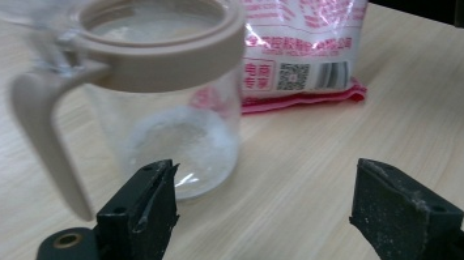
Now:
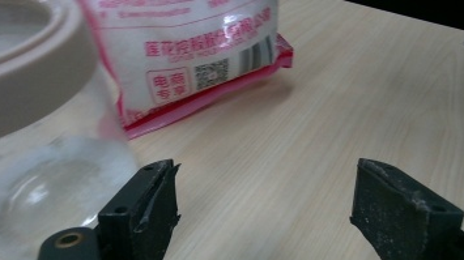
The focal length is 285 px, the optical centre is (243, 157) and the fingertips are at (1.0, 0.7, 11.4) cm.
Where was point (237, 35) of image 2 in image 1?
[321, 49]
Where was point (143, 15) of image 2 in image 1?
[255, 16]
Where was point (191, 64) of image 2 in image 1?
[279, 60]
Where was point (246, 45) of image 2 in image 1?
[327, 59]
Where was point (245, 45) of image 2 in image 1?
[326, 59]
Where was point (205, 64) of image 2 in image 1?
[290, 64]
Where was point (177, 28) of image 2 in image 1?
[277, 27]
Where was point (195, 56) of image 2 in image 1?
[284, 53]
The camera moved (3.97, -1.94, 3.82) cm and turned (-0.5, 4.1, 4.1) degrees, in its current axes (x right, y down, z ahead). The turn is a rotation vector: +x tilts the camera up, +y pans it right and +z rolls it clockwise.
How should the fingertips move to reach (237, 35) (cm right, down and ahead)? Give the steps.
Same point in image 1: (321, 49)
Lens distortion: small
Corrected for the turn = (321, 49) rotated by (0.5, -4.1, -4.1) degrees = (292, 43)
Parallax in x = 292 − 237 = 55 px
Pixels from centre = 292 − 243 = 49 px
Depth = (focal length × move right − pixels from centre × move ahead) ÷ parallax = (285 × 3.97 − 49 × 3.82) ÷ 55 = (1131.45 − 187.18) ÷ 55 = 944.27 ÷ 55 = 17.2 cm
Right of the camera = (x − centre x) × depth ÷ focal length = (237 − 243) × 17.2 ÷ 285 = -0.4 cm
Down from the camera = (y − centre y) × depth ÷ focal length = (35 − 157) × 17.2 ÷ 285 = -7.4 cm
Offset = (right, down, depth) − fingertips = (-0.4, -7.4, 17.2) − (1.0, 0.7, 11.4) = (-1.4, -8.1, 5.8) cm
Would closing now pinch that exact spot? no
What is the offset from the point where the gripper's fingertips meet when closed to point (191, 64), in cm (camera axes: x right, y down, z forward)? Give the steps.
Same point in image 1: (279, 60)
Lens distortion: small
Corrected for the turn = (279, 60) rotated by (0.5, -4.1, -4.1) degrees = (251, 56)
Parallax in x = 251 − 191 = 60 px
Pixels from centre = 251 − 243 = 8 px
Depth = (focal length × move right − pixels from centre × move ahead) ÷ parallax = (285 × 3.97 − 8 × 3.82) ÷ 60 = (1131.45 − 30.56) ÷ 60 = 1100.89 ÷ 60 = 18.3 cm
Right of the camera = (x − centre x) × depth ÷ focal length = (191 − 243) × 18.3 ÷ 285 = -3.3 cm
Down from the camera = (y − centre y) × depth ÷ focal length = (64 − 157) × 18.3 ÷ 285 = -6.0 cm
Offset = (right, down, depth) − fingertips = (-3.3, -6.0, 18.3) − (1.0, 0.7, 11.4) = (-4.3, -6.7, 6.9) cm
Would closing now pinch that exact spot? no
